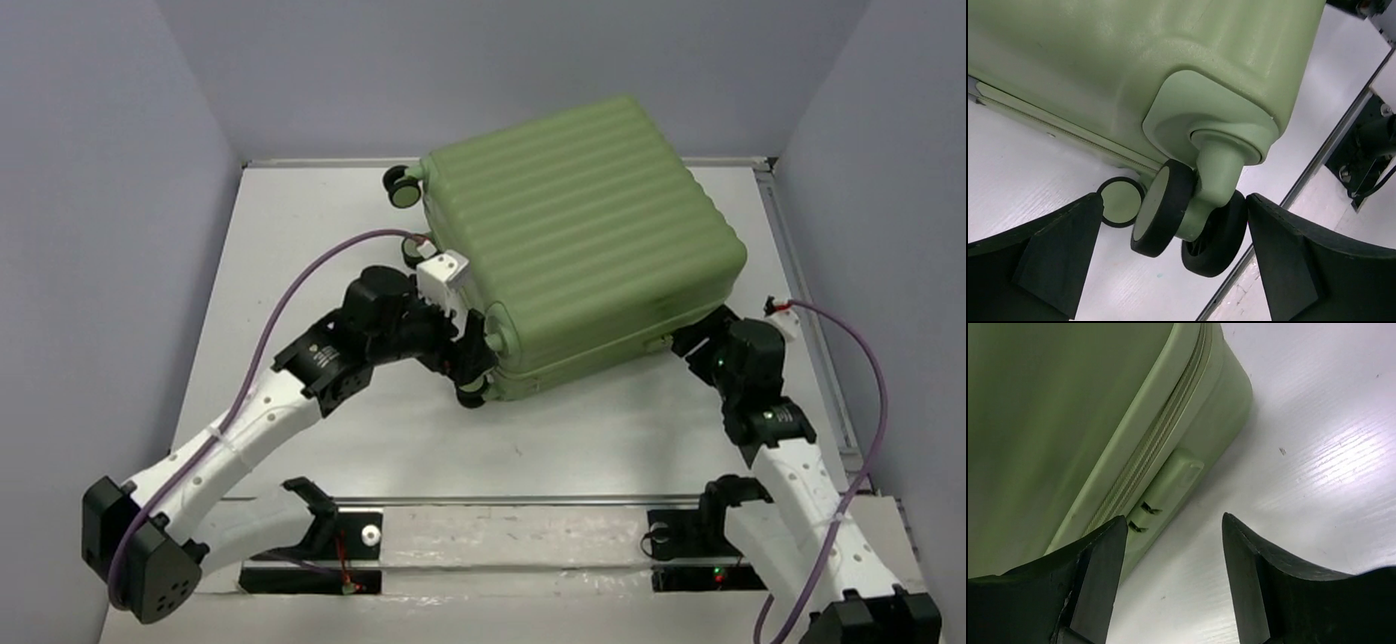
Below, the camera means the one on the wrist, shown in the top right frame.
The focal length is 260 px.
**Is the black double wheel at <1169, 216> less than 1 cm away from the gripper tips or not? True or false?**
false

